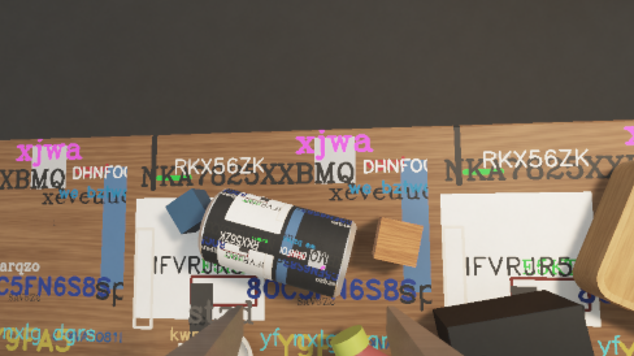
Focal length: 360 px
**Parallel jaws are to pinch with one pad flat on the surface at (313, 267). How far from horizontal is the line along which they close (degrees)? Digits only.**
76

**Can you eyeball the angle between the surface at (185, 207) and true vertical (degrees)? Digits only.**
90

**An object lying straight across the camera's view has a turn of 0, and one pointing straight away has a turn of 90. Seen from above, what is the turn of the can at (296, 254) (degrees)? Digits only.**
15

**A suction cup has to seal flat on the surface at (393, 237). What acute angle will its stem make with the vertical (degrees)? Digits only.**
0

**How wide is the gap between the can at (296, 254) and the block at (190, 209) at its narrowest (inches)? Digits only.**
0.3

